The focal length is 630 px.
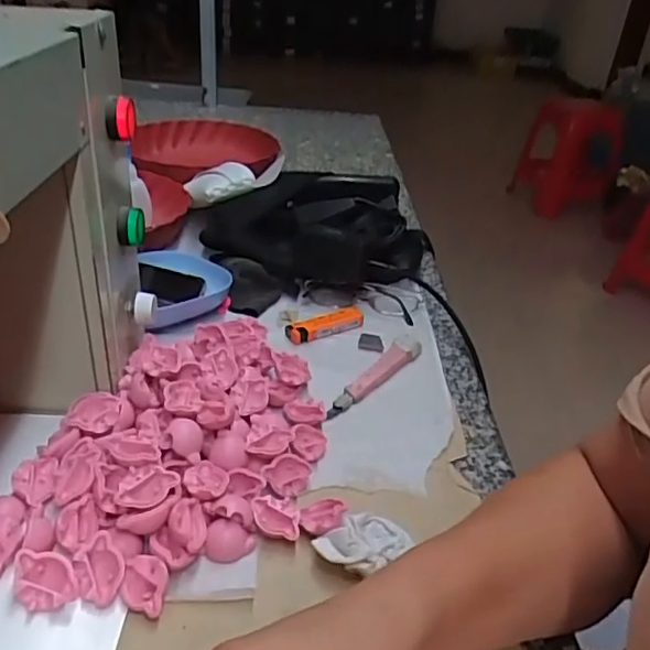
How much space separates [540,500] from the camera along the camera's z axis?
36.2 cm

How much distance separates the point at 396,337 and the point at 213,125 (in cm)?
68.8

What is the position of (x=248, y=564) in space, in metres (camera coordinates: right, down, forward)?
(-0.048, 0.149, 0.391)

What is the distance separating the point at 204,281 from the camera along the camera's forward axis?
672 mm

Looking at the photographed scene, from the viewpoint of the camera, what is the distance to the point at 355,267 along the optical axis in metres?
0.667

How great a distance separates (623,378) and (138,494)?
2462 mm

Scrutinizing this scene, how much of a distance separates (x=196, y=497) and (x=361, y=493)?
116mm

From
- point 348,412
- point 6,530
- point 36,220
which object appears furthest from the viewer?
point 348,412

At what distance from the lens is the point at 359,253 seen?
66.2 centimetres

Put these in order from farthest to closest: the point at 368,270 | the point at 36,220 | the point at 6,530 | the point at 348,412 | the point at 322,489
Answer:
the point at 368,270
the point at 348,412
the point at 322,489
the point at 36,220
the point at 6,530

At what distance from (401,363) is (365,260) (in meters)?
0.137

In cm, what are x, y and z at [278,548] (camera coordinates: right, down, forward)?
(-3.0, 14.2, 40.1)

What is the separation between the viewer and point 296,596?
0.374 meters

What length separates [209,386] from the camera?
1.537ft

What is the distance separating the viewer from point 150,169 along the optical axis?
2.810 ft

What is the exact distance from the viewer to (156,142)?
1.069 metres

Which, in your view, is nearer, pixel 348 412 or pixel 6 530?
pixel 6 530

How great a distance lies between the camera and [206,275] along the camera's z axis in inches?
26.41

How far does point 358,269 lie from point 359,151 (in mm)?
577

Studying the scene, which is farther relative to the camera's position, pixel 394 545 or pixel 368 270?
pixel 368 270

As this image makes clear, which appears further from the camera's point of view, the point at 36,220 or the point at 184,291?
the point at 184,291

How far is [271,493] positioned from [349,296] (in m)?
0.299

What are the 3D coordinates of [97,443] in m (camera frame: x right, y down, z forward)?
(-0.148, 0.077, 0.411)
